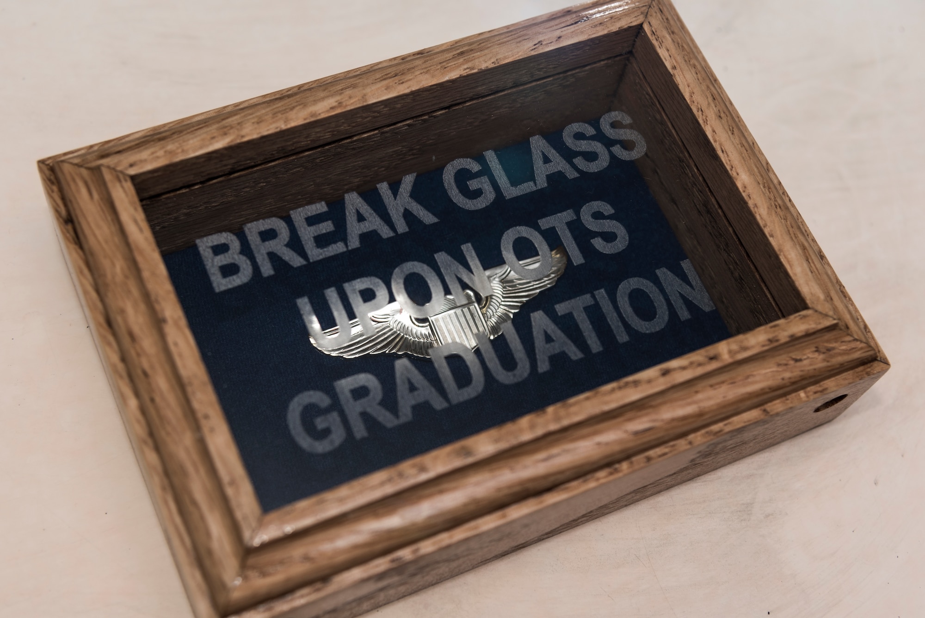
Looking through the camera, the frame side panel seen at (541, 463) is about 32.6 cm away.
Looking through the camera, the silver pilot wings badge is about 35.3 cm away.
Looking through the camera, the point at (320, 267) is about 35.6 cm away.
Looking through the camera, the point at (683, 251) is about 36.5 cm away.
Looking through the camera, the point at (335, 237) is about 36.1 cm away.
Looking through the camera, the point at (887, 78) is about 44.5 cm away.
